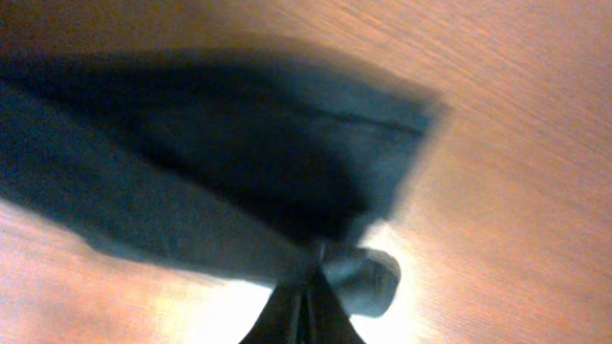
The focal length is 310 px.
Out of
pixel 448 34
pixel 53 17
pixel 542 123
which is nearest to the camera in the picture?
pixel 53 17

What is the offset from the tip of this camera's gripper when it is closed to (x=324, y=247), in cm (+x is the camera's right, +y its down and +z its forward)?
(1.3, 1.1, 9.1)

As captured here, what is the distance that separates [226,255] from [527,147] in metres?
0.193

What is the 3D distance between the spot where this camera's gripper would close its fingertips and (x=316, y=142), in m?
0.090

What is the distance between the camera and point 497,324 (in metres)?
0.226

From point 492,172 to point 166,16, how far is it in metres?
0.200

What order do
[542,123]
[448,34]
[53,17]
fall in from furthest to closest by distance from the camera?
1. [542,123]
2. [448,34]
3. [53,17]

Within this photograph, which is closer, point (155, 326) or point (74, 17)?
point (74, 17)

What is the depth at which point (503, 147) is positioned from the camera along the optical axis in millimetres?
185

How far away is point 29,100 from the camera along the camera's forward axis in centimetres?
14.7

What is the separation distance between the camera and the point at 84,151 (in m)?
0.157

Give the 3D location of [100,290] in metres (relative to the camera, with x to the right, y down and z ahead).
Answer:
(-0.119, 0.071, 0.181)

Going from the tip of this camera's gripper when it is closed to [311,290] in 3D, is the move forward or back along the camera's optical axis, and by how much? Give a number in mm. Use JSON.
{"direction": "back", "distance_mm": 19}

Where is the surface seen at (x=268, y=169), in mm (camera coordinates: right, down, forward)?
(-19, -1, 172)

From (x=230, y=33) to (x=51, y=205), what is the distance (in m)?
0.130

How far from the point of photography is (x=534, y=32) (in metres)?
0.167

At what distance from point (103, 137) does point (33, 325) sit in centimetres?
12.5

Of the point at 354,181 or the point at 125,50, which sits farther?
the point at 354,181

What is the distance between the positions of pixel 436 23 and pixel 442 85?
3.2 centimetres

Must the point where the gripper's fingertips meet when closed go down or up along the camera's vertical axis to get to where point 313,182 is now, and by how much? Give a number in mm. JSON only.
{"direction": "up", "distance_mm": 28}

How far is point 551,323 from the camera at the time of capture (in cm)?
23.3

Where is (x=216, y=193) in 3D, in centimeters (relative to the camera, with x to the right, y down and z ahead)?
(-4.8, 1.3, 17.2)

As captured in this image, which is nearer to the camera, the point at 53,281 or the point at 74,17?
the point at 74,17

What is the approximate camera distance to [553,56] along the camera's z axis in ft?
0.566

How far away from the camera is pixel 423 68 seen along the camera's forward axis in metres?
0.166

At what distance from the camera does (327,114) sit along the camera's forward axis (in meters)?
0.165

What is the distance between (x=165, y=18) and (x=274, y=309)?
0.140 m
